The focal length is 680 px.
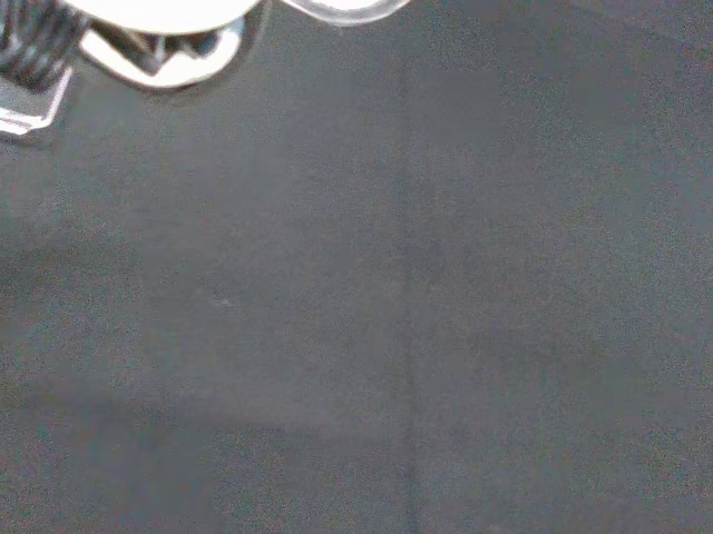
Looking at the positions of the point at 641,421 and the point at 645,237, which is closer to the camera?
the point at 641,421

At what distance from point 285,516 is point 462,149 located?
0.270 metres

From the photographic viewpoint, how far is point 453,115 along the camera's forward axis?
47.9 centimetres

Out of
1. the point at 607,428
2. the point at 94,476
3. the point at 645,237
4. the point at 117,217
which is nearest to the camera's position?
the point at 94,476

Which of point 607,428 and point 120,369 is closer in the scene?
point 120,369

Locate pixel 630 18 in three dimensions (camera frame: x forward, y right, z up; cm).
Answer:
(62.9, 24.7, 22.9)

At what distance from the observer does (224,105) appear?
41.3cm

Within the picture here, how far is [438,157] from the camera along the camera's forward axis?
0.451m

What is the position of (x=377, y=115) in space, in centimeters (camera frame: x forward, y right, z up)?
(45.3, 1.2, 10.2)

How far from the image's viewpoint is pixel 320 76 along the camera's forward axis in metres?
0.454

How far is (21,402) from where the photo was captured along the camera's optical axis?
0.953 ft

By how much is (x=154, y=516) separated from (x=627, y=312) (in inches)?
12.02

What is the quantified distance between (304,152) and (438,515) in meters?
0.221

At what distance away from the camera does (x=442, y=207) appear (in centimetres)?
43.0

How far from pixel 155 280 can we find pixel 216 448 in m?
0.090

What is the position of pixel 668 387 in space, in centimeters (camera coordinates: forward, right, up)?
(41.3, 18.6, -7.2)

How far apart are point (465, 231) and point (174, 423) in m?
0.211

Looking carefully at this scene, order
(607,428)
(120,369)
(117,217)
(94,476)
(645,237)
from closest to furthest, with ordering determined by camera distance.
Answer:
(94,476) < (120,369) < (117,217) < (607,428) < (645,237)

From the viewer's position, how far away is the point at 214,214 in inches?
14.59

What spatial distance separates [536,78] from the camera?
1.751 feet

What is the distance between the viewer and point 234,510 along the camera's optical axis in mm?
296

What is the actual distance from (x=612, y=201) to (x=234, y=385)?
0.306 meters

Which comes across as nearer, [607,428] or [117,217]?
[117,217]
